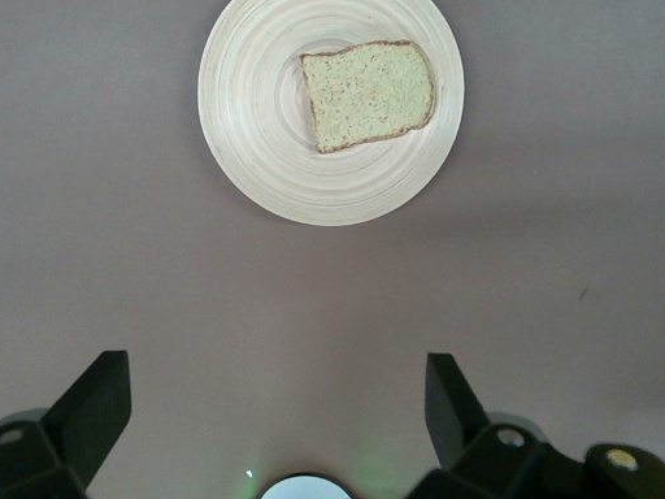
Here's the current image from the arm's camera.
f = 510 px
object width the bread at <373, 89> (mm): 141
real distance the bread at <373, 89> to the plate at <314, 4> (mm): 116
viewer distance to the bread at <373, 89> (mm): 577
